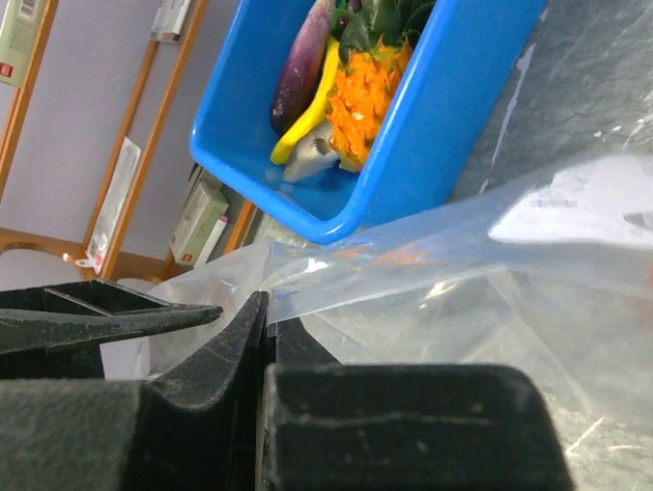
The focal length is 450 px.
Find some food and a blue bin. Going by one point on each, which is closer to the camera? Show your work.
Food: pixel (300, 77), depth ≈ 49.9 cm
Blue bin: pixel (476, 31), depth ≈ 30.2 cm
Compare the depths: 30.2 < 49.9
Closer: blue bin
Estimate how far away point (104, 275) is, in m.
0.573
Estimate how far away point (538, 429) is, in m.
0.033
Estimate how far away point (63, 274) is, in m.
0.707
